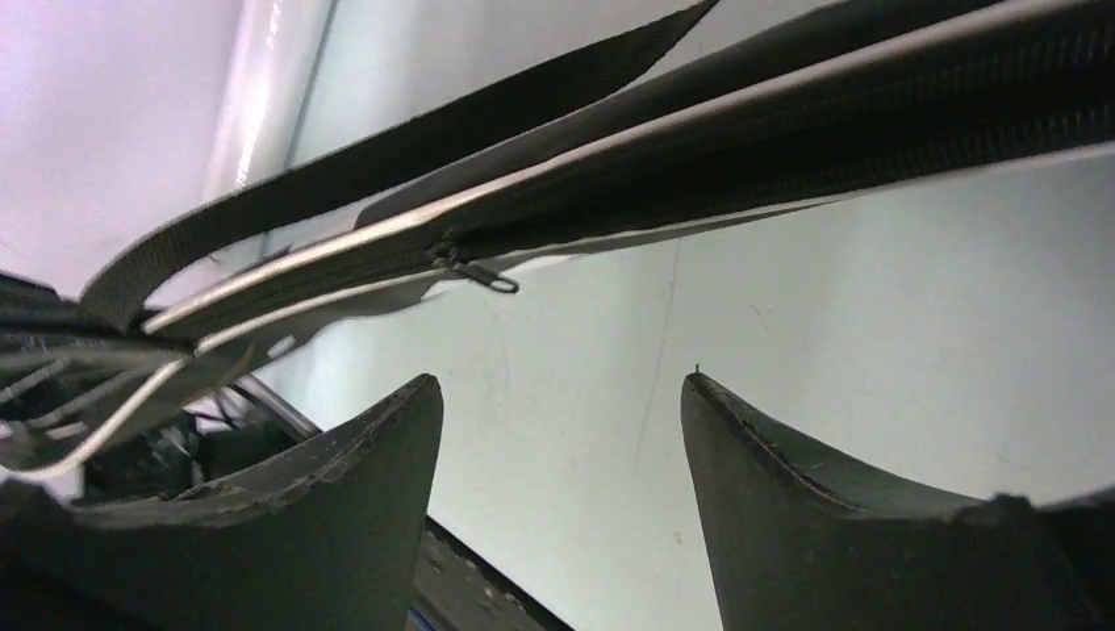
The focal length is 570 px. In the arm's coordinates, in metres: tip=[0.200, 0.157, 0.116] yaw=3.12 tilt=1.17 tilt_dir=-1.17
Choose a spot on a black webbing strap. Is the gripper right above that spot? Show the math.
Black webbing strap: at (396, 151)
Spot straight below the gripper: (747, 380)
Gap right in the picture ~ -0.050 m
Gap up in the picture ~ 0.073 m
Picture right, in the arm's axes = (cos(yaw), sin(yaw)) = (cos(3.12), sin(3.12)) = (-1.000, 0.022)
Picture up, in the arm's axes = (-sin(yaw), cos(yaw)) = (-0.022, -1.000)
Move = gap right * picture right + gap up * picture up = -0.050 * (-1.000, 0.022) + 0.073 * (-0.022, -1.000) = (0.048, -0.074) m
Goal = tip + move = (0.200, 0.157) + (0.048, -0.074) = (0.248, 0.083) m
Length of the move = sqrt(0.048**2 + (-0.074)**2) = 0.088 m
Lined up (within 0.02 m)? 0.088 >= 0.02, so no
